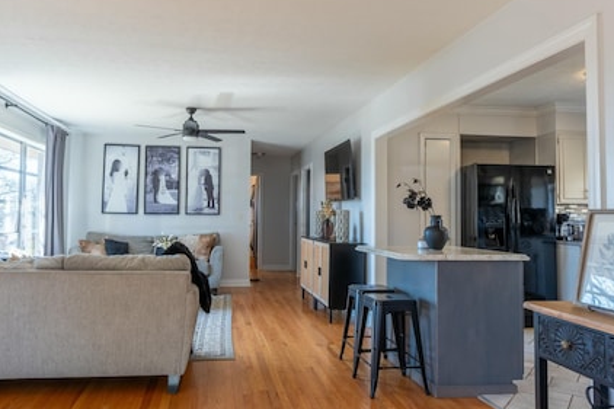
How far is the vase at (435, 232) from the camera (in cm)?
319.9
